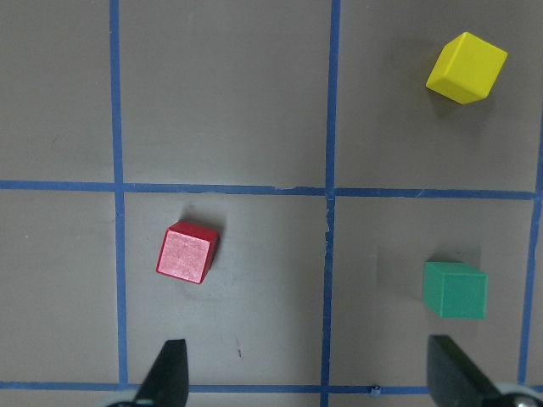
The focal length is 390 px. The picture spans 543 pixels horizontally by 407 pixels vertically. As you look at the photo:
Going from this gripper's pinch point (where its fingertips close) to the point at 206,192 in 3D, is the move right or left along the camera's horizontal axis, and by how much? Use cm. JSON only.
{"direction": "left", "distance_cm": 8.9}

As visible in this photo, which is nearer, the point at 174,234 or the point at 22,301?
the point at 174,234

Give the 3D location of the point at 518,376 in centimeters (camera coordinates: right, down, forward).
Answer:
(29.9, 21.0, 47.7)

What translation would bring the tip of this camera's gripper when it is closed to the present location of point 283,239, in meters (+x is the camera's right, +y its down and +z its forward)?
(-0.001, -0.018, 0.294)

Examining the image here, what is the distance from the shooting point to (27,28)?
1.386ft

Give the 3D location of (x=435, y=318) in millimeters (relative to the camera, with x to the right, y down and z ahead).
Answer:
(192, 135, 467)

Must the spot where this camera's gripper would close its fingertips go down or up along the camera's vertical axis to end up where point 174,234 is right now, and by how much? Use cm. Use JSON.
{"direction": "up", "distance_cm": 2.8}

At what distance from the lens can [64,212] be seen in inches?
17.54

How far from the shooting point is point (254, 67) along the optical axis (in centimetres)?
43.2

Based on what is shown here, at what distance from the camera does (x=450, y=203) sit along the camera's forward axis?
1.484ft

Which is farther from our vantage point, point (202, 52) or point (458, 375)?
point (202, 52)

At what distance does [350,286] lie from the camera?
46.1 cm

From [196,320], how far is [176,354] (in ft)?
1.135

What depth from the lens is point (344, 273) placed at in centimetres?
45.9

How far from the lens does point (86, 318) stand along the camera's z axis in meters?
0.459

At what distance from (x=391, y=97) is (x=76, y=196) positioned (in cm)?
37.0

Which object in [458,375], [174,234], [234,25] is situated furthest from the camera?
[234,25]

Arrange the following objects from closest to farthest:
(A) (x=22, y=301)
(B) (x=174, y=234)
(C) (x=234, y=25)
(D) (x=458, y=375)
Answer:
(D) (x=458, y=375)
(B) (x=174, y=234)
(C) (x=234, y=25)
(A) (x=22, y=301)

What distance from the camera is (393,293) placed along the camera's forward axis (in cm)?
46.3

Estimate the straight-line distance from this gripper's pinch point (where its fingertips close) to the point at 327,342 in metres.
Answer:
0.329

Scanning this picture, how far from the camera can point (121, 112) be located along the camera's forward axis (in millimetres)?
435

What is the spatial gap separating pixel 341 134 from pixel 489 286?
0.251 meters

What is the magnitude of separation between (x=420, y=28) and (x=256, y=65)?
0.604 feet

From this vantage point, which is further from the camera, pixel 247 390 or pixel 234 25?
pixel 247 390

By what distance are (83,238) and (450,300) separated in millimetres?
408

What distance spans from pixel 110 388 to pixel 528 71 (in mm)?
606

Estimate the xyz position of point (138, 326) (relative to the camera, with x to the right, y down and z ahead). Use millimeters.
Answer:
(-158, 142, 462)
